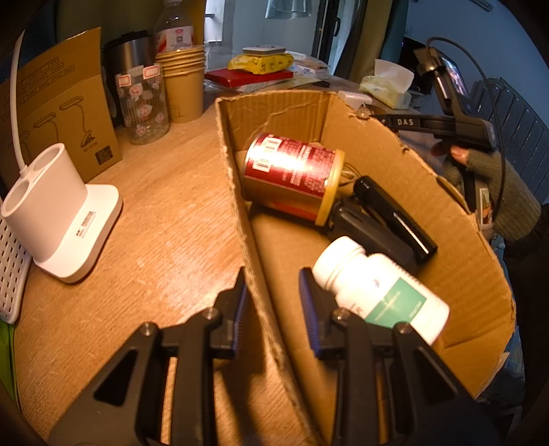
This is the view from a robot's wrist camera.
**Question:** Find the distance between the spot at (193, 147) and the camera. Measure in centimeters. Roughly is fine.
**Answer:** 22 centimeters

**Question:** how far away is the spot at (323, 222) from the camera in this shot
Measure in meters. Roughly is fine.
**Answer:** 0.13 meters

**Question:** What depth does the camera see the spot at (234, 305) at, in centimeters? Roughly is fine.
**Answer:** 8 centimeters

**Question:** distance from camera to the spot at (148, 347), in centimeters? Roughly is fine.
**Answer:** 5 centimeters

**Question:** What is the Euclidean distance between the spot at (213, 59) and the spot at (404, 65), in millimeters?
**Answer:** 1772 millimeters

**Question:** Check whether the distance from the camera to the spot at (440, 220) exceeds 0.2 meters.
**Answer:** no

